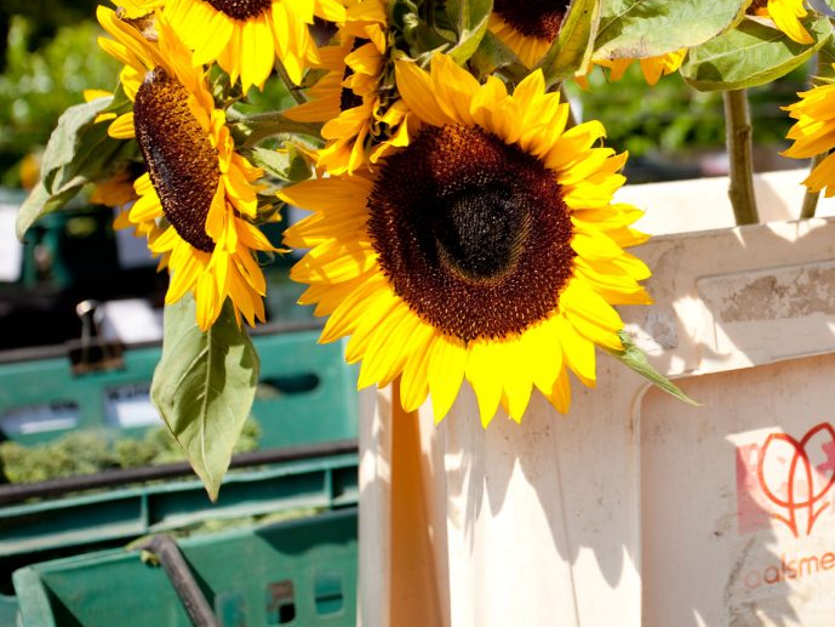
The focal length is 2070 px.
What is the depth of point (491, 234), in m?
0.862
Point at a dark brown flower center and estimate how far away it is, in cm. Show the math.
Position in the image: (472, 233)
Endpoints: (409, 144), (536, 323)
Apparent size = sqrt((536 - 409)^2 + (323 - 144)^2) = 219 px
Actual size: about 9.1 cm
Depth = focal length * actual size / apparent size = 2070 * 9.1 / 219 = 86.0 cm
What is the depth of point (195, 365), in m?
0.926
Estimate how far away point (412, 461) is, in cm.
105.5
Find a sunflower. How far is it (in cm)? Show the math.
Position in the image: (473, 248)
Endpoints: (348, 358), (601, 129)
Apparent size = sqrt((601 - 348)^2 + (358 - 129)^2) = 341 px
Actual size: about 14.1 cm
Depth = focal length * actual size / apparent size = 2070 * 14.1 / 341 = 85.6 cm
